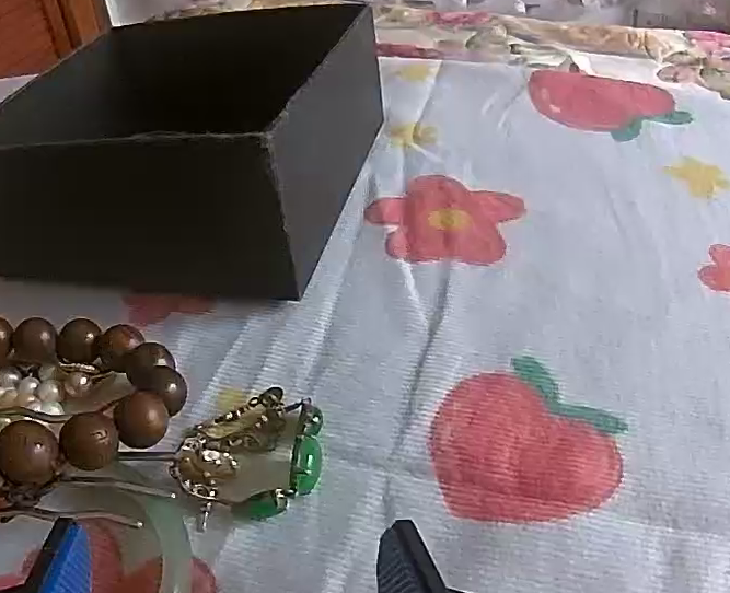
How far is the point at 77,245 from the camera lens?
20.6cm

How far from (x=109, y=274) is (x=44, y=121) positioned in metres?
0.088

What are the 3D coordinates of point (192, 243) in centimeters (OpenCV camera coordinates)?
(-5.0, -1.6, 19.4)

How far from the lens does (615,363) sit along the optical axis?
17.8 centimetres

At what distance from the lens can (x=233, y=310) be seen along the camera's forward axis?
205mm

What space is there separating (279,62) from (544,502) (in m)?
0.207

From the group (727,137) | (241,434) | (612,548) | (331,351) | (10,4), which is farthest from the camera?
(10,4)

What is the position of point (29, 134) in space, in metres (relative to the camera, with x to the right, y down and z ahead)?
(-0.130, -0.068, 0.240)

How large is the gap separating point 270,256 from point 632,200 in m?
0.140

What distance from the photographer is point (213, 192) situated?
18.0cm

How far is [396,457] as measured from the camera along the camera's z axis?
159 millimetres

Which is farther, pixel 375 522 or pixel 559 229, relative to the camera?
pixel 559 229

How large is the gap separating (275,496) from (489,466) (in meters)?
0.051

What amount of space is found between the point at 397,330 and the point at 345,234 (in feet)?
0.170

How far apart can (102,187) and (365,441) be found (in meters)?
0.106

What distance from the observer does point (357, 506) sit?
0.148 metres

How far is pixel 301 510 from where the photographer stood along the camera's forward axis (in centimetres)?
14.8

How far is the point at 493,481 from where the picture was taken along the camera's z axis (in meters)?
0.152

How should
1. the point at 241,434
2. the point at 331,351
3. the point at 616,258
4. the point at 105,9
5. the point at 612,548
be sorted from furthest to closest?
the point at 105,9 → the point at 616,258 → the point at 331,351 → the point at 241,434 → the point at 612,548

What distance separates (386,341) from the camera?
19.0 cm

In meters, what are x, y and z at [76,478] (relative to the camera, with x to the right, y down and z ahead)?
(-0.073, 0.046, 0.156)

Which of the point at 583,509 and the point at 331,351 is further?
the point at 331,351
